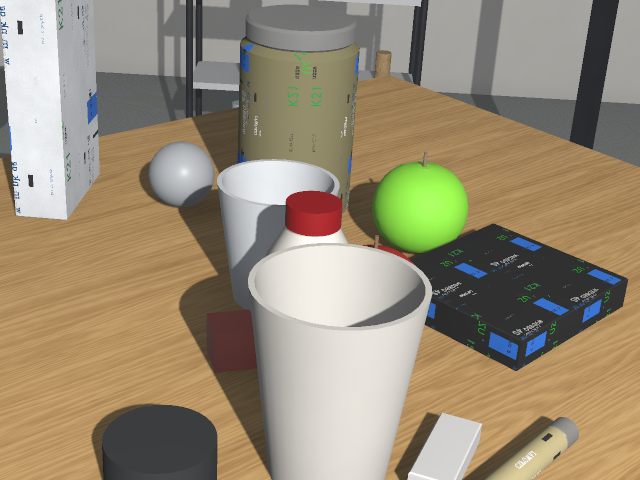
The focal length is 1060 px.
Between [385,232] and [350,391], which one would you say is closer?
[350,391]

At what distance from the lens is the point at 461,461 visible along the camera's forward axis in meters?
0.517

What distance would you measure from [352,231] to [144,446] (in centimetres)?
32.0

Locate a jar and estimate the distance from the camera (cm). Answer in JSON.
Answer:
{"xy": [299, 88], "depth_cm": 72.5}

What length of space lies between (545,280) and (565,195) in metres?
0.203

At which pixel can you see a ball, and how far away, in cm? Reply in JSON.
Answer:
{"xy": [181, 174], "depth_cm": 76.9}

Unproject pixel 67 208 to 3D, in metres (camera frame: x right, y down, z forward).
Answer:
(-0.182, -0.023, 0.766)

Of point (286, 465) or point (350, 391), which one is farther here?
point (286, 465)

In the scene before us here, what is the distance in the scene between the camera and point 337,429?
47.5 centimetres

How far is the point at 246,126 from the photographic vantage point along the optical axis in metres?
0.757

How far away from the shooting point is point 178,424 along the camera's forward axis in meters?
0.510

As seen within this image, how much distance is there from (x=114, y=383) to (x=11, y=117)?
0.245m

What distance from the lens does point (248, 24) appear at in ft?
2.407

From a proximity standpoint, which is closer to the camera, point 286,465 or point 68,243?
point 286,465

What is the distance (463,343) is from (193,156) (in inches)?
10.08

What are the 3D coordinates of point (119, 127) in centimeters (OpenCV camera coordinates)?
(-51.1, -28.7, 270.0)

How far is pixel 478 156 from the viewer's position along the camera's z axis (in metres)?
0.930

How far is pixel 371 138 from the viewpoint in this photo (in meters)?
0.957

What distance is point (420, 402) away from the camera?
583 mm
